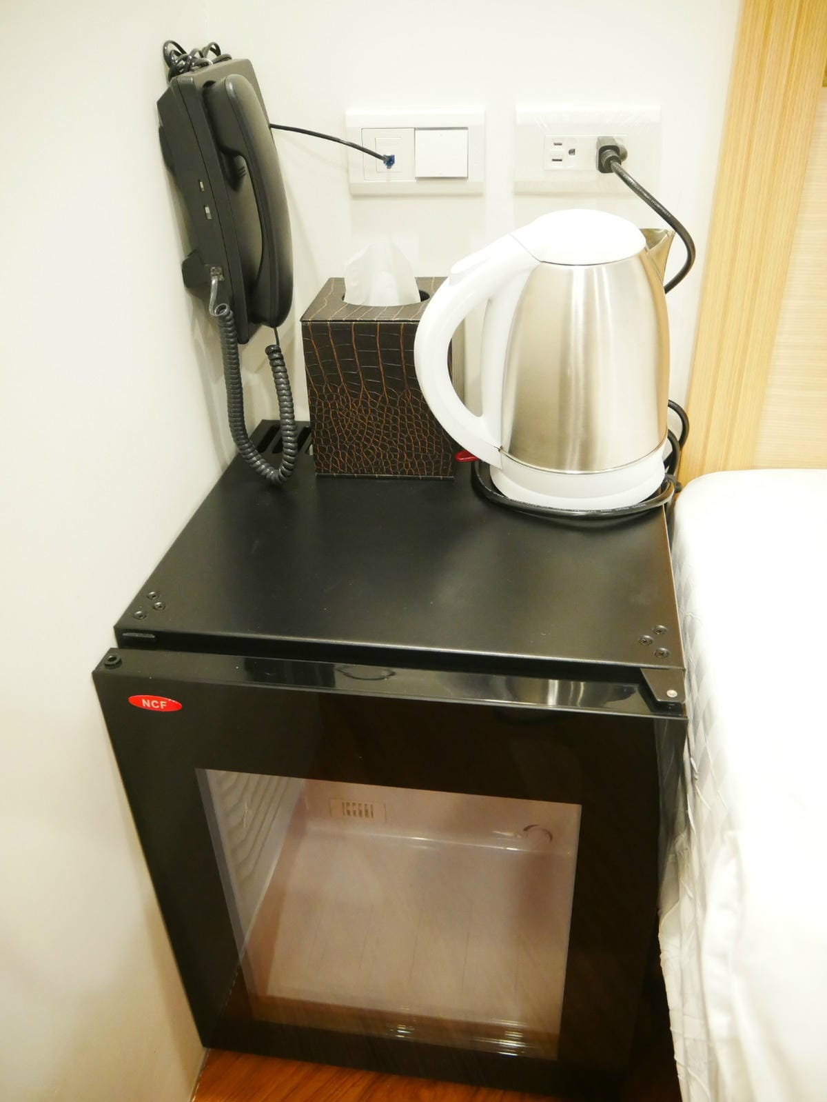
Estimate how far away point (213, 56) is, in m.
0.676
